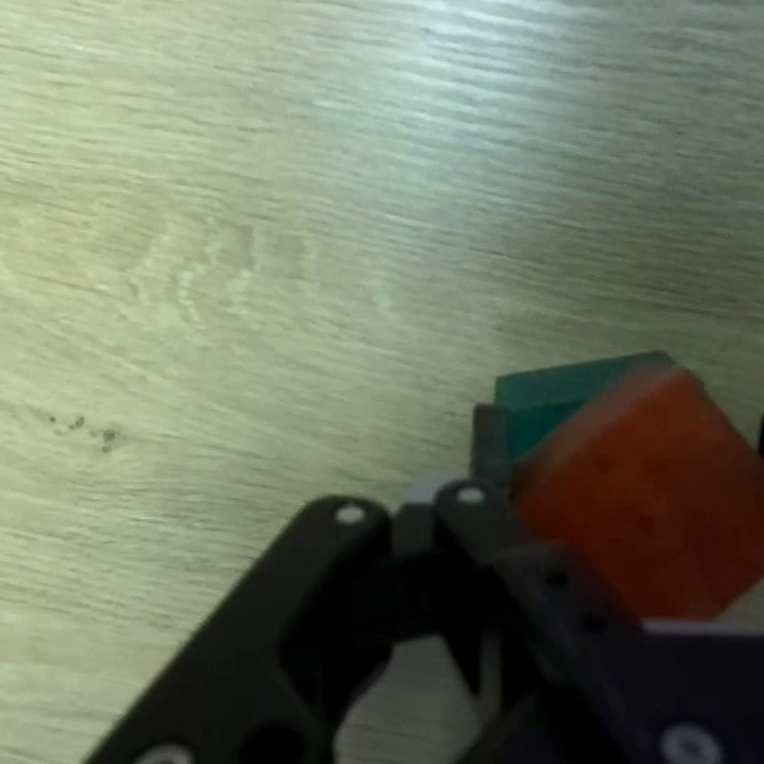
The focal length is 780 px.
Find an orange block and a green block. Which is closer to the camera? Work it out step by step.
Orange block: at (645, 484), depth ≈ 14.1 cm
Green block: at (541, 396), depth ≈ 19.5 cm
Comparison: 14.1 < 19.5
Closer: orange block
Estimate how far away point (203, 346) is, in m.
0.228
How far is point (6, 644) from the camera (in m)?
0.245
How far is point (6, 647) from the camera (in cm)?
24.5
